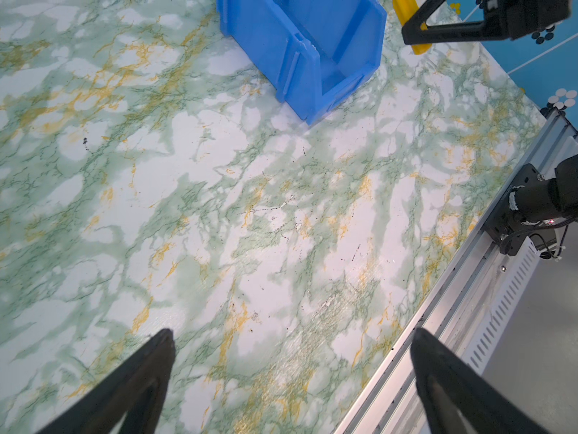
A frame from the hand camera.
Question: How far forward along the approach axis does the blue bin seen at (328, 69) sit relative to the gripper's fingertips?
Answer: 41.3 cm in the pointing direction.

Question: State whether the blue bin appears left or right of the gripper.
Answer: Right for the blue bin.

